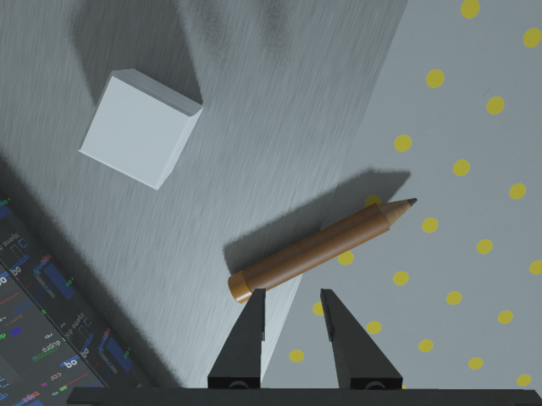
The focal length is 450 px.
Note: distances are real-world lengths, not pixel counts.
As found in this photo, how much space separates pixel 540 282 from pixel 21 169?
0.282 metres

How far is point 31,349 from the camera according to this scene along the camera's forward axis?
217 millimetres

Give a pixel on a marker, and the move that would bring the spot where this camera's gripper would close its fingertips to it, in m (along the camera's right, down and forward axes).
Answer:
[318, 249], offset (0.015, -0.012, 0.048)

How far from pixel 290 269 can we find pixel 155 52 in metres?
0.122

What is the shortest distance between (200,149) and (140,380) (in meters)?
0.134

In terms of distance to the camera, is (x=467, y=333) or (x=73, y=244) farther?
(x=467, y=333)

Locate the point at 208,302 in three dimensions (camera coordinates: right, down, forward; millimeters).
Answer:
(-34, 55, 251)

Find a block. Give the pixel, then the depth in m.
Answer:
[140,127], 0.184 m

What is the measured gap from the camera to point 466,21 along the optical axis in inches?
8.23

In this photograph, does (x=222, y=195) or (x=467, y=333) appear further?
(x=467, y=333)

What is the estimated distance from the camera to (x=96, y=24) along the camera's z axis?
20.5 centimetres

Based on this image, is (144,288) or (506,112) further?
(144,288)

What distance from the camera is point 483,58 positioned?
0.704 ft

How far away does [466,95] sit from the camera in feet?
0.720

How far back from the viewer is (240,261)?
243 mm

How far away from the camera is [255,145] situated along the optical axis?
224 millimetres

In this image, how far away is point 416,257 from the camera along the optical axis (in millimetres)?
246

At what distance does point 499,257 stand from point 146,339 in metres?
0.201

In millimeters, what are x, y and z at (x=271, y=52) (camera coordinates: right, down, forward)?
(0, -70, 211)
